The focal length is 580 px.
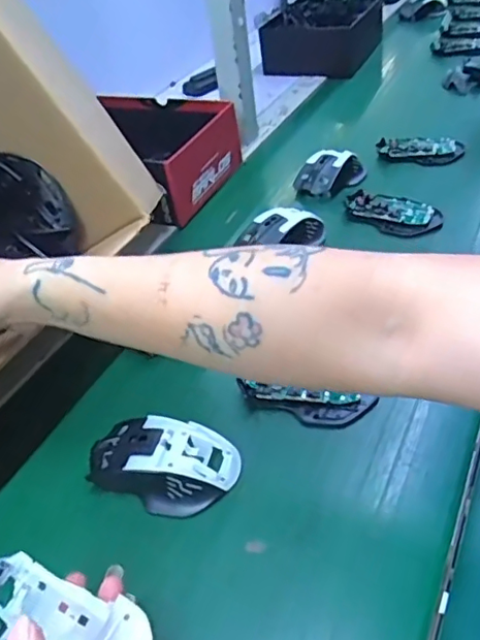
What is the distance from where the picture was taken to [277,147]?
3.732 ft

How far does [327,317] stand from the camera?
0.316 m

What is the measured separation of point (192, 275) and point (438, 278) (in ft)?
0.452

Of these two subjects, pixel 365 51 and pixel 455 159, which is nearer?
pixel 455 159

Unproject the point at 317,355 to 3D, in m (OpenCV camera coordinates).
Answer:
(0.044, 0.020, 0.325)

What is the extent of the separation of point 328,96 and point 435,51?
0.826 ft

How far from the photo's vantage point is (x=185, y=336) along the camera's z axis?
1.144 ft

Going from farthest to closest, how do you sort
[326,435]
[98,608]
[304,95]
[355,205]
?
[304,95]
[355,205]
[326,435]
[98,608]

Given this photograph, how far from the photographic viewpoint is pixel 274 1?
1.451m

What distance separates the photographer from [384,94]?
103.6 cm

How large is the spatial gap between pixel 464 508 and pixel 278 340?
0.670 ft

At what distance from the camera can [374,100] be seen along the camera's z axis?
104.1cm

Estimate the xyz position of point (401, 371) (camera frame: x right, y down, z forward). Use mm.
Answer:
(86, 27, 309)

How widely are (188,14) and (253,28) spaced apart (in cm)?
40.0

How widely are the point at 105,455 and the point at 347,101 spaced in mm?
831

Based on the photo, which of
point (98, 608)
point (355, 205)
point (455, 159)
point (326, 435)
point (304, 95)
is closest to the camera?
point (98, 608)

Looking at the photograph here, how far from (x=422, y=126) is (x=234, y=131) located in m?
0.435

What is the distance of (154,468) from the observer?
0.429 meters

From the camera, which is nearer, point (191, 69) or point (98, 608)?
point (98, 608)

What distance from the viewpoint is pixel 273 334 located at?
1.073ft

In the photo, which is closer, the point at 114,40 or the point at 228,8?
the point at 228,8

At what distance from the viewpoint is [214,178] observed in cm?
78.5

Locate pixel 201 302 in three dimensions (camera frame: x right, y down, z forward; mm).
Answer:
(-22, -10, 337)
